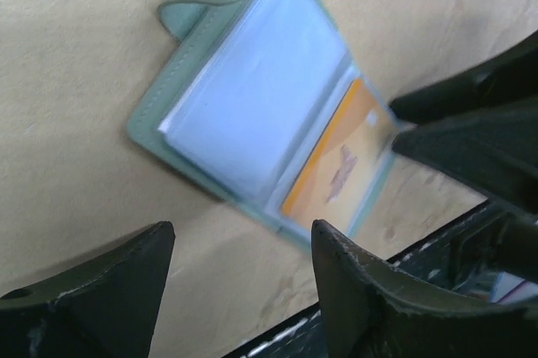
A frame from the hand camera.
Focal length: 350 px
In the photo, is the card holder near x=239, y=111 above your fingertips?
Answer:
yes
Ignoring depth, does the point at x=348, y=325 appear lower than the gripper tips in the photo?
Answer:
yes
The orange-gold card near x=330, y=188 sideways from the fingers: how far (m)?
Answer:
0.048 metres to the right
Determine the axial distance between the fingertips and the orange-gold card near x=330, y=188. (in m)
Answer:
0.041 metres
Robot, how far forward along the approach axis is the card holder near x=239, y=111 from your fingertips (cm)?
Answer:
4.0 centimetres
